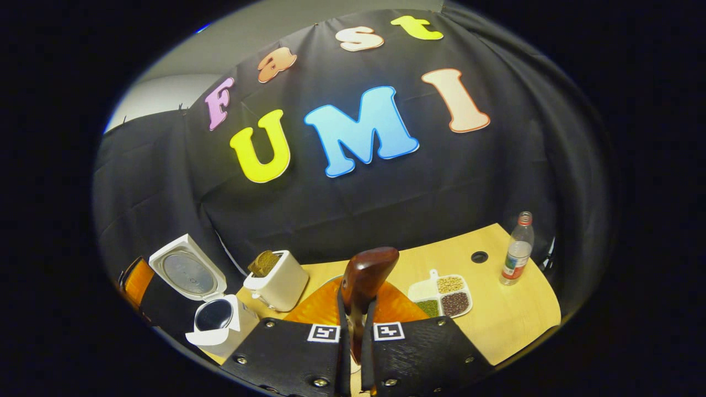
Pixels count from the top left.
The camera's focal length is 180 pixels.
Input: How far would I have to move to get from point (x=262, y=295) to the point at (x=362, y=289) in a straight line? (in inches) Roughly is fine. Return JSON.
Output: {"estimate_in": 21}
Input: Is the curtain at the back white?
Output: No, it's black.
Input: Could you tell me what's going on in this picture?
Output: A fisheye view from a gripper shows a light wooden table with a bottle, a divided tray of grain-like bits and white appliances, in front of a black curtain with colorful letters on it.
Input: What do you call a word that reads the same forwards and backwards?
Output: A palindrome
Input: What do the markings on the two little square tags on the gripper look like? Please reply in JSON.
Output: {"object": "square tags on the gripper", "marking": "blocky black-and-white pattern"}
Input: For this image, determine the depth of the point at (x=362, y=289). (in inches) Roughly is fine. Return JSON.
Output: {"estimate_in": 3}
